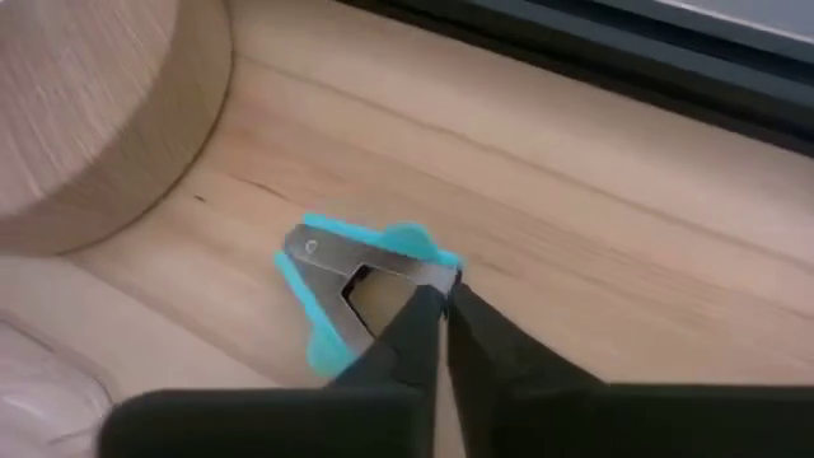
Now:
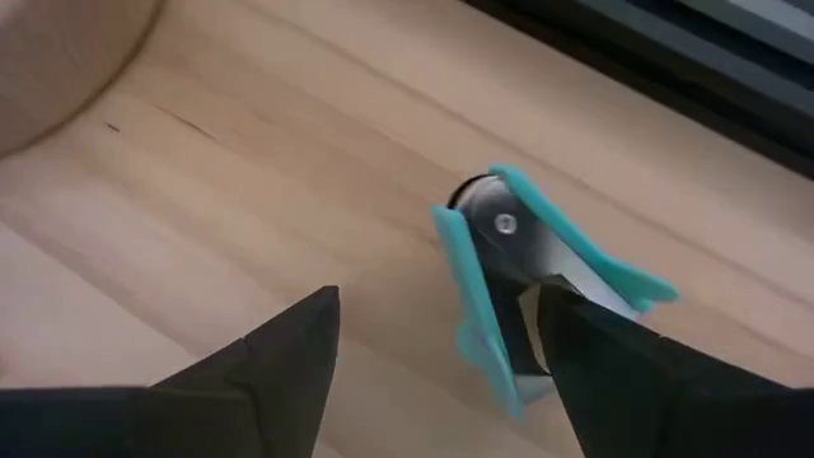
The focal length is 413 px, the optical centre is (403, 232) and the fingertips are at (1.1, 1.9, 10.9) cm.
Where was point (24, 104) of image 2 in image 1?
[133, 189]
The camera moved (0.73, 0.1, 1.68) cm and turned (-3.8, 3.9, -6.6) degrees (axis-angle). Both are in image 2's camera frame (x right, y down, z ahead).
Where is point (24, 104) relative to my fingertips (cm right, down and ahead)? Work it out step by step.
Match in image 1: (133, 189)
Lens distortion: small
With the camera's turn undone = (133, 189) rotated by (3.8, -3.9, 6.6) degrees = (96, 124)
Parallax in x = 96 - 24 = 72 px
Pixels from centre = 96 - 403 = -307 px
Depth = (focal length · move right - pixels from centre · move ahead) / parallax = (413 · 0.73 - (-307) · 1.68) / 72 = (301.49 - (-515.76)) / 72 = 817.25 / 72 = 11.4 cm
Right of the camera = (x - centre x) · depth / focal length = (24 - 403) · 11.4 / 413 = -10.5 cm
Down from the camera = (y - centre y) · depth / focal length = (104 - 232) · 11.4 / 413 = -3.5 cm
From the fingertips = (right, down, depth) - fingertips = (-10.5, -3.5, 11.4) - (1.1, 1.9, 10.9) = (-11.6, -5.4, 0.5) cm
Between the fingers? no
